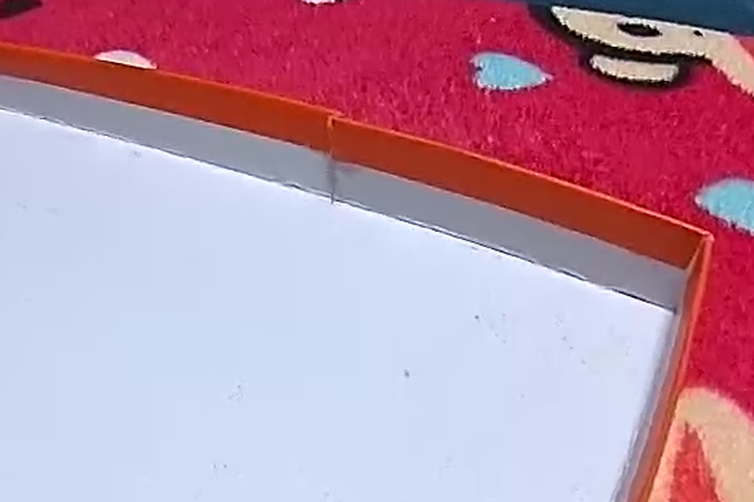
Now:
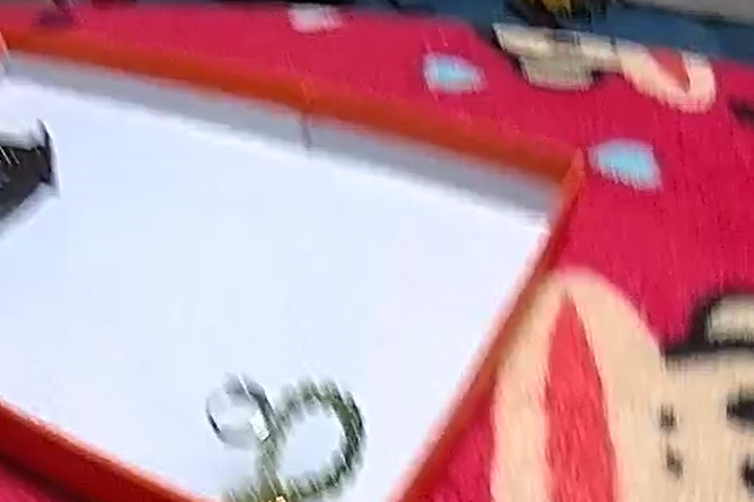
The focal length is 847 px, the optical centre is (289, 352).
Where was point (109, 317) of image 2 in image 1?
[73, 482]
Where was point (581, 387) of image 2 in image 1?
out of view
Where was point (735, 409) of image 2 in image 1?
out of view
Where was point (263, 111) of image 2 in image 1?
[272, 146]
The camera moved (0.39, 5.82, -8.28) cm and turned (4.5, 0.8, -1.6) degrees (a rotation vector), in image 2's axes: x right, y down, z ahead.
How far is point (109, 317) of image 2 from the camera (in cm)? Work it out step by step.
In image 1: (73, 482)
Lens distortion: small
Without the rotation = (73, 482) rotated by (-4.5, -0.8, 1.6) degrees = (52, 545)
Parallax in y = 545 − 317 = 228 px
Pixels from centre = 545 − 352 = 193 px
Depth = (focal length × move down − pixels from centre × move ahead) ÷ parallax = (847 × 5.82 − 193 × (-8.28)) ÷ 228 = (4929.54 − (-1598.04)) ÷ 228 = 6527.58 ÷ 228 = 28.6 cm
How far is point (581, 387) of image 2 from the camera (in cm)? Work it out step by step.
In image 1: out of view, so can't triangulate
Depth ≈ 25.3 cm
